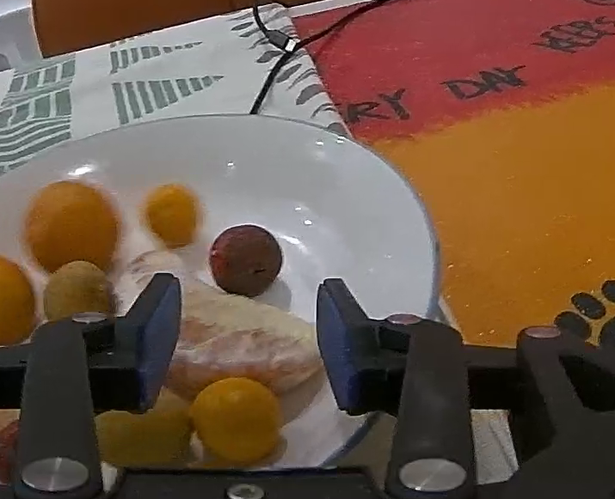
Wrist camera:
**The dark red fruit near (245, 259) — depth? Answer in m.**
Its depth is about 0.219 metres.

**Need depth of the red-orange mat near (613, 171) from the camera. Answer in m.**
0.272 metres, roughly.

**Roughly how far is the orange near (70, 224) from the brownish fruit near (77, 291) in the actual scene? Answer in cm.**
About 2.8 centimetres, straight-line.

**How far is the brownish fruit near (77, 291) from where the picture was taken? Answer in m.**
Roughly 0.212 metres.

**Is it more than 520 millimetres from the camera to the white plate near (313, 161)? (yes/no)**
No

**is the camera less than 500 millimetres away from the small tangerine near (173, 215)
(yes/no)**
Yes

